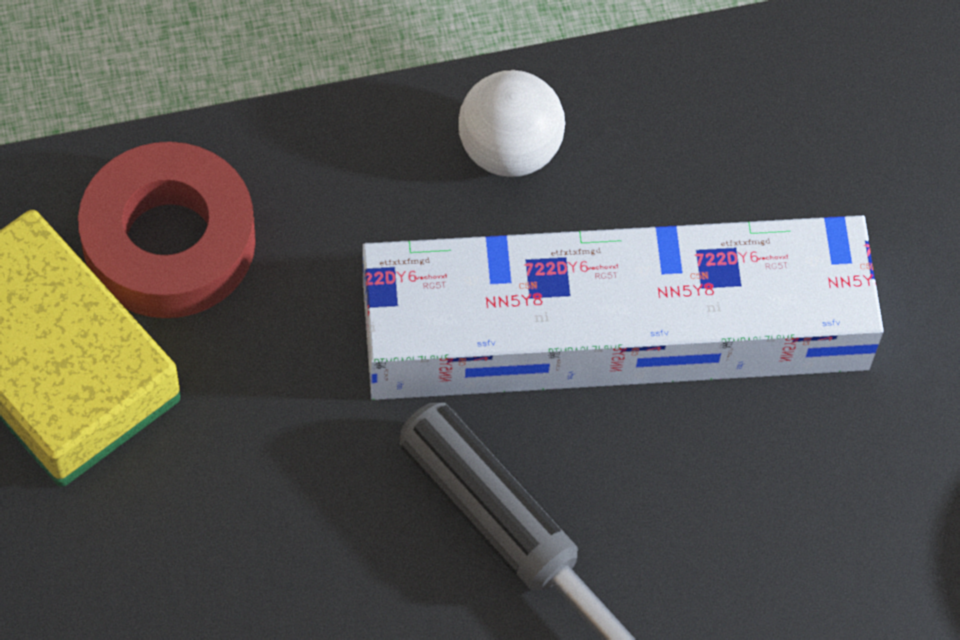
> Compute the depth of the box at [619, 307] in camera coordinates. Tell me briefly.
Looks like 100.3 cm.
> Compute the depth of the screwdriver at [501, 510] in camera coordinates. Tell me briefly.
Looks like 97.6 cm.
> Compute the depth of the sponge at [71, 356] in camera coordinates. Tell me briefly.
Looks like 99.2 cm.
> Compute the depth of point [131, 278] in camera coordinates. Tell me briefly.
Looks like 101.7 cm.
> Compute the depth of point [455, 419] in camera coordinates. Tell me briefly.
Looks like 99.3 cm.
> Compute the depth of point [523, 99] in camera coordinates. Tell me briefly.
Looks like 103.3 cm.
